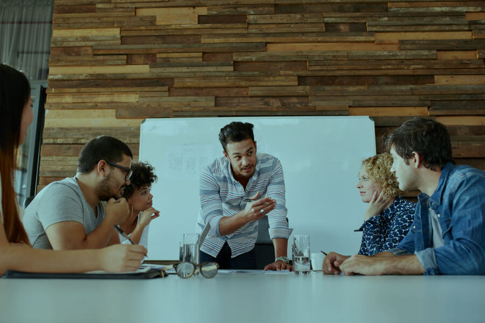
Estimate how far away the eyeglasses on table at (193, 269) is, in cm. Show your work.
Opposite edges: (161, 269), (218, 270)
True size ≈ 16.8 cm
Size in pixels = √((218 − 161)² + (270 − 269)²) = 57 px
Focal length ≈ 400 px
Depth = focal length × true size / size in pixels = 400 × 16.8 / 57 = 117.9 cm
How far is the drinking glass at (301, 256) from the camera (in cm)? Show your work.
Opposite edges: (300, 234), (301, 274)
True size ≈ 14.7 cm
Size in pixels = √((301 − 300)² + (274 − 234)²) = 40 px
Depth = focal length × true size / size in pixels = 400 × 14.7 / 40 = 147.0 cm
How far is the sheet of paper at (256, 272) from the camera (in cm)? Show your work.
Opposite edges: (218, 271), (294, 272)
True size ≈ 31.2 cm
Size in pixels = √((294 − 218)² + (272 − 271)²) = 76 px
Depth = focal length × true size / size in pixels = 400 × 31.2 / 76 = 164.2 cm
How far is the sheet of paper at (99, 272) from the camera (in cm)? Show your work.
Opposite edges: (84, 273), (151, 267)
True size ≈ 18.5 cm
Size in pixels = √((151 − 84)² + (273 − 267)²) = 67 px
Depth = focal length × true size / size in pixels = 400 × 18.5 / 67 = 110.4 cm
